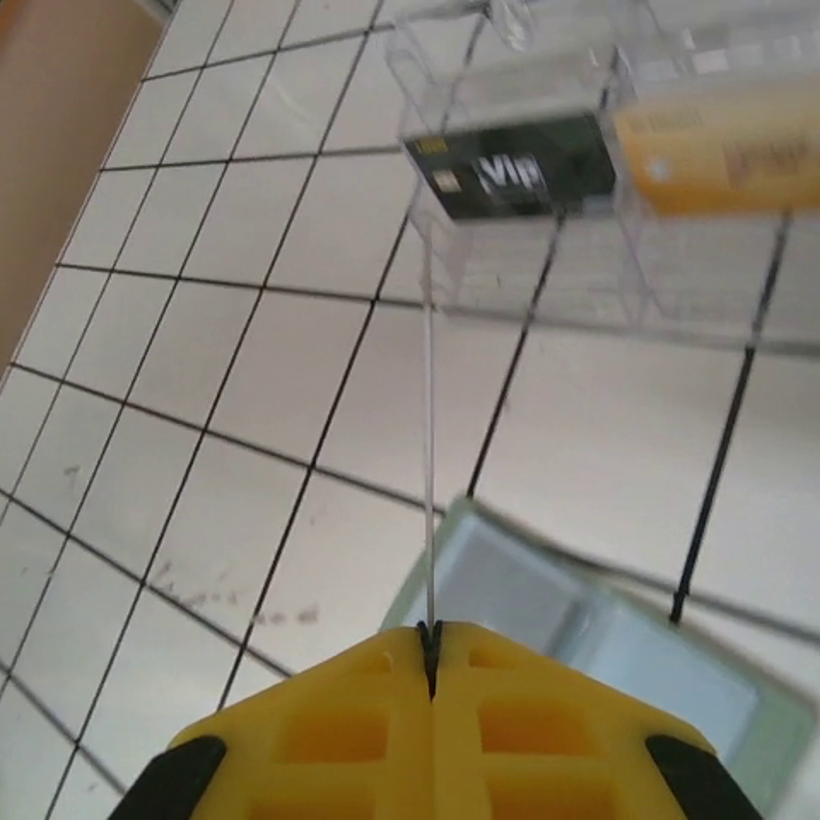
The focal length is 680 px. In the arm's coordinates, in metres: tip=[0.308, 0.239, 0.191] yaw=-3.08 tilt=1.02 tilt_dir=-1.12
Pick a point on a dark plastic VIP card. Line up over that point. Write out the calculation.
Dark plastic VIP card: at (545, 166)
Going straight down, the gripper lands at: (704, 702)
Error right in the picture ≈ -0.013 m
Error up in the picture ≈ 0.201 m
Picture right, in the arm's axes = (cos(yaw), sin(yaw)) = (cos(-3.08), sin(-3.08)) = (-0.998, -0.062)
Picture up, in the arm's axes = (-sin(yaw), cos(yaw)) = (0.062, -0.998)
Move = error right × picture right + error up × picture up = -0.013 × (-0.998, -0.062) + 0.201 × (0.062, -0.998) = (0.025, -0.200) m
Target = tip + move = (0.308, 0.239) + (0.025, -0.200) = (0.333, 0.039) m
Length of the move = √(0.025² + (-0.200)²) = 0.202 m
Lined up before moving (within 0.02 m)? 0.202 ≥ 0.02, so no
